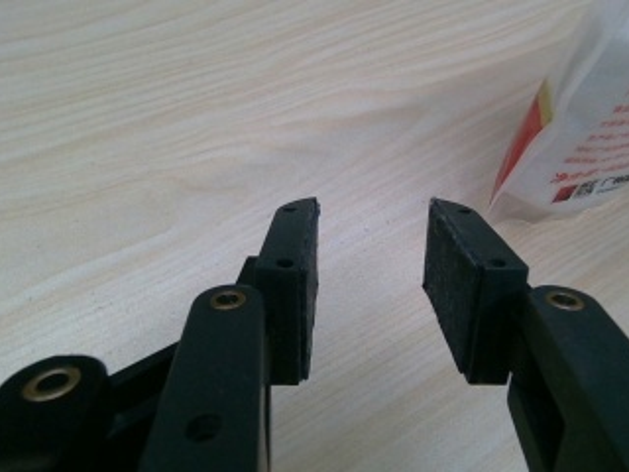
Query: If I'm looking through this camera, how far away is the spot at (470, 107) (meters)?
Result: 0.208 meters
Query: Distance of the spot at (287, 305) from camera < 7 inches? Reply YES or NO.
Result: YES
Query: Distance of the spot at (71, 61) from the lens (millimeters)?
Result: 211 millimeters
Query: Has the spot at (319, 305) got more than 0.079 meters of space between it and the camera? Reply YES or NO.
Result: YES
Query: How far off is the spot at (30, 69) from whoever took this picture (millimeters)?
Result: 207 millimeters
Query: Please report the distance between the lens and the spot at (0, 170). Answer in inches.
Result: 7.0 inches
